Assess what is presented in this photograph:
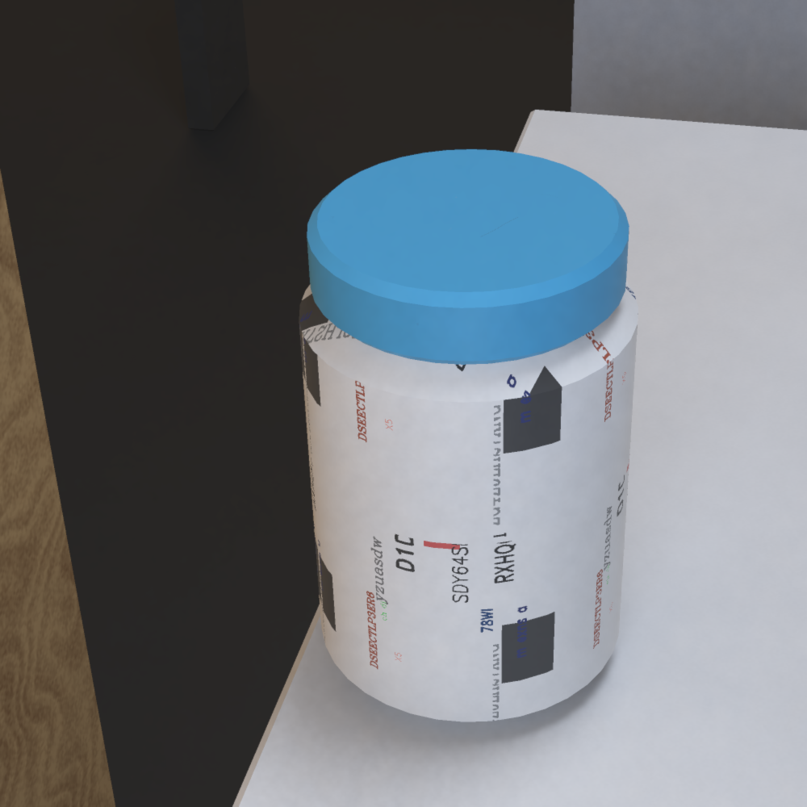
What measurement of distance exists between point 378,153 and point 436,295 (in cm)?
218.5

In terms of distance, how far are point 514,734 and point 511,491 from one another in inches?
2.54

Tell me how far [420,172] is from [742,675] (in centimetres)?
12.9

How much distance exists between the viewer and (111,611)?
5.346 ft

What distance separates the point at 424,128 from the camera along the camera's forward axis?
2.515 m

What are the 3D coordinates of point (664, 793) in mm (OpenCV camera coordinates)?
(52, 78, 334)

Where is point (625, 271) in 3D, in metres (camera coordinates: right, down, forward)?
(0.041, -0.025, 0.312)

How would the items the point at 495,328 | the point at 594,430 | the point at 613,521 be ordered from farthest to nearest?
1. the point at 613,521
2. the point at 594,430
3. the point at 495,328

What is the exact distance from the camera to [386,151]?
8.053ft

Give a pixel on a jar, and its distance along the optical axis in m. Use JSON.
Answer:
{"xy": [469, 428], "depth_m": 0.302}

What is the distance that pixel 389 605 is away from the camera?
0.331 meters

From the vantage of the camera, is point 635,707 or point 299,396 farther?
point 299,396

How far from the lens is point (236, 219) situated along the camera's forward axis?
90.19 inches

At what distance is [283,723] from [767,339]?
0.638ft

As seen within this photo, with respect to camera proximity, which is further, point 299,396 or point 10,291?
point 299,396

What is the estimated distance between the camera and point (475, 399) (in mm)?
298

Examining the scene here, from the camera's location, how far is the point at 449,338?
0.294 meters

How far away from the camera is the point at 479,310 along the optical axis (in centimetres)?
29.1
